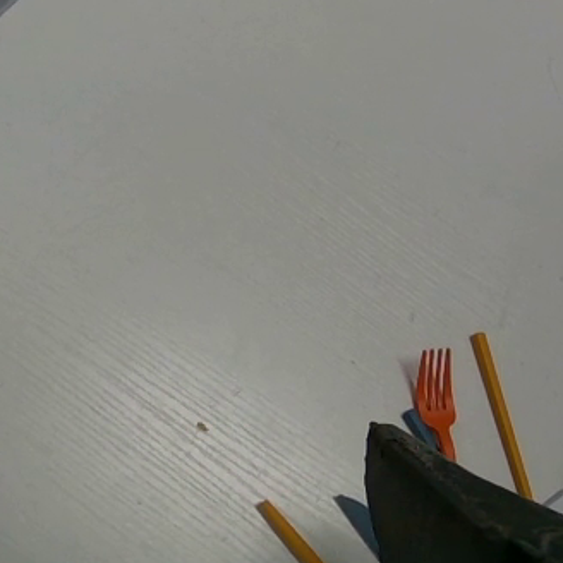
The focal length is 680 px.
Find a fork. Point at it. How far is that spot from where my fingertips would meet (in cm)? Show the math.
Where the fingertips would meet: pixel (175, 437), depth ≈ 14.9 cm
Fork: pixel (436, 407), depth ≈ 40.7 cm
Ahead = object depth − fingertip depth = 40.7 − 14.9 = 25.8 cm
Right of the fingertips ≈ 14.9 cm
Down from the fingertips ≈ 1.1 cm
Distance = √(ahead² + right² + down²) = √(25.8² + 14.9² + 1.1²) = 29.8 cm
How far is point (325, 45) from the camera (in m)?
0.469
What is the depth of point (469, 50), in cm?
49.4
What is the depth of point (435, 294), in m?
0.433
